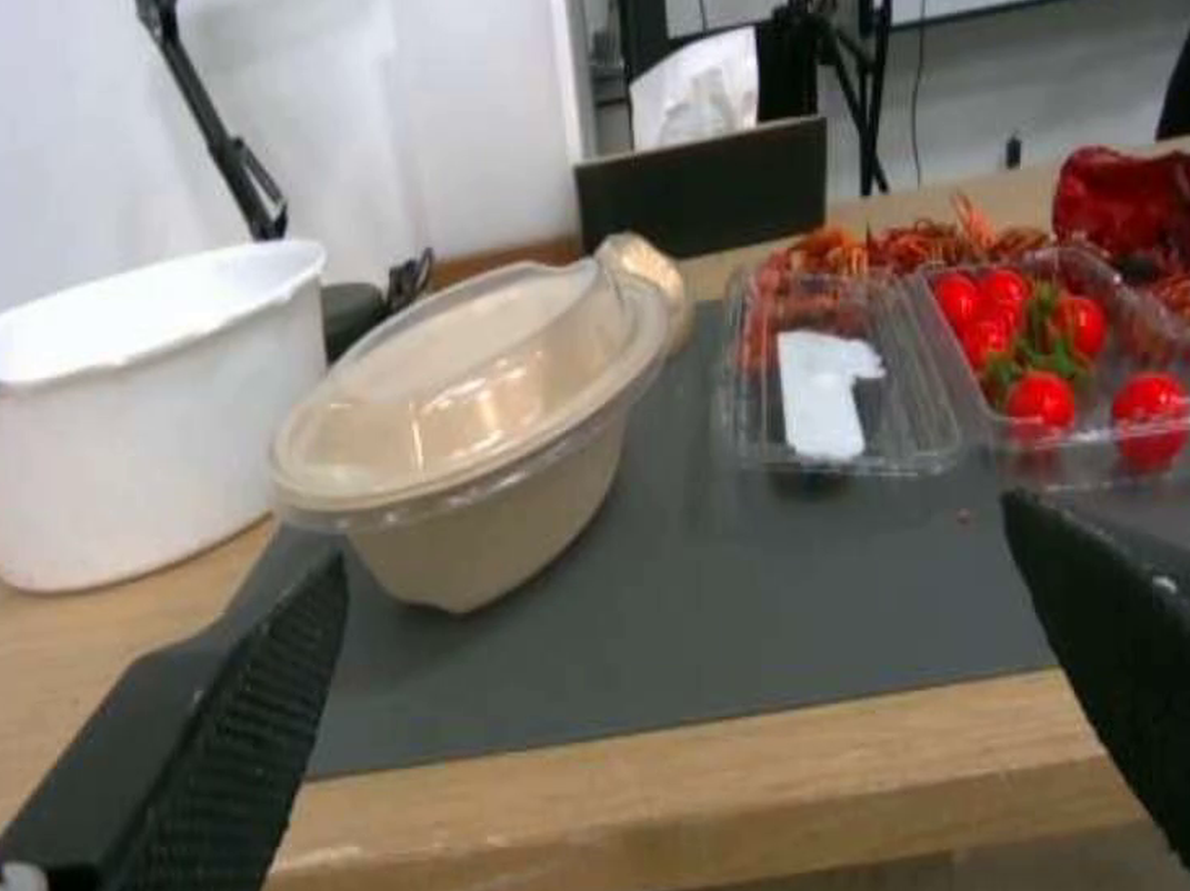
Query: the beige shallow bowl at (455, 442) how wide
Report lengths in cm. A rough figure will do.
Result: Looks like 13cm.
